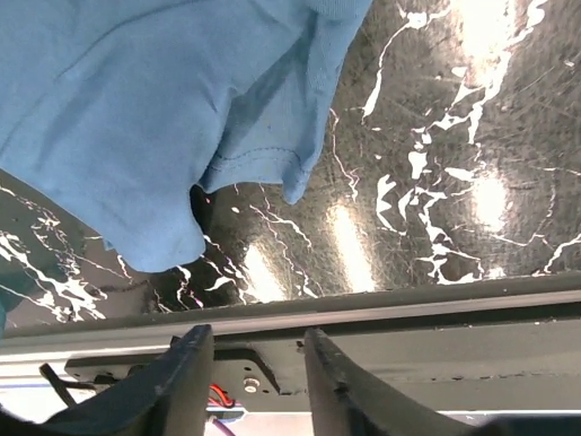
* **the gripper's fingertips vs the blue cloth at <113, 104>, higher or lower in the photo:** Lower.
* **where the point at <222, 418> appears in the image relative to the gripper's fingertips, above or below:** Below.
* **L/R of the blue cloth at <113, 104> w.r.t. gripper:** Left.
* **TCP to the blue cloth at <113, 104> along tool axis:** 8.7 centimeters.
